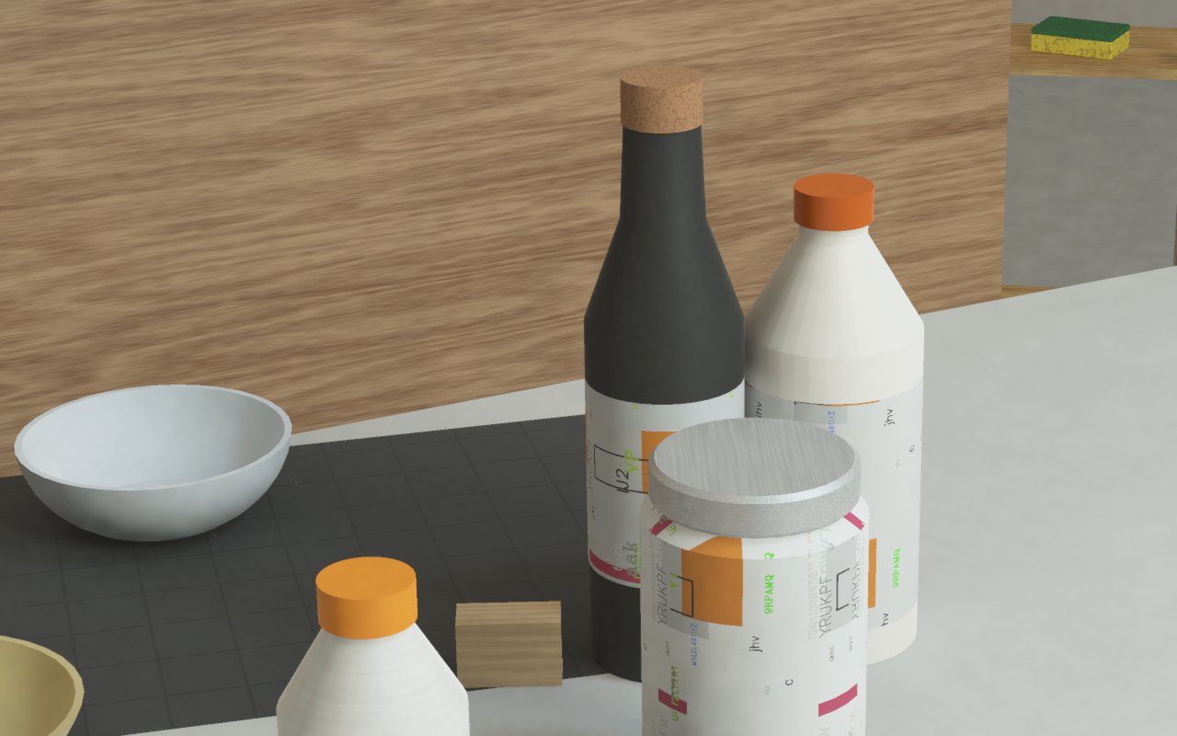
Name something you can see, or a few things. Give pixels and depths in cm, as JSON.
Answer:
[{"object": "bowl", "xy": [154, 455], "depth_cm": 128.4}, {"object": "jar", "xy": [754, 582], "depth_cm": 93.0}]

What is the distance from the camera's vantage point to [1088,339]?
1.432 m

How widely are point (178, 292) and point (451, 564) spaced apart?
52.4 cm

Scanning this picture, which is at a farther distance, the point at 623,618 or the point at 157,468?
the point at 157,468

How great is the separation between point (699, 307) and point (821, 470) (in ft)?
0.405

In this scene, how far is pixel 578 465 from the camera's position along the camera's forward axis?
129.3 cm

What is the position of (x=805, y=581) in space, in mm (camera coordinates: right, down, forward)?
(70, 69, 933)

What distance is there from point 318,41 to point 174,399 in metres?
0.425

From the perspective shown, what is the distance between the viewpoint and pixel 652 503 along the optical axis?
95.2 centimetres

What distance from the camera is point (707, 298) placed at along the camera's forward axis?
1.049m

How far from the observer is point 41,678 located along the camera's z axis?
41.87 inches

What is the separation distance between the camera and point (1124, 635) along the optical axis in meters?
1.127

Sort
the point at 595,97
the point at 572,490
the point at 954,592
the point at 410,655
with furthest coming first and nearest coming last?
1. the point at 595,97
2. the point at 572,490
3. the point at 954,592
4. the point at 410,655

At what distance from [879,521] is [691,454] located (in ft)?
0.502

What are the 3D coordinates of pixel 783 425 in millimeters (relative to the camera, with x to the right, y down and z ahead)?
(67, 20, 979)

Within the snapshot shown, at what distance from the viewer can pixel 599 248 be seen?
5.863 ft

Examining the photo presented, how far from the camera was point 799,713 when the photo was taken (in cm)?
95.0

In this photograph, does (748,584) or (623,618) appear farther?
(623,618)
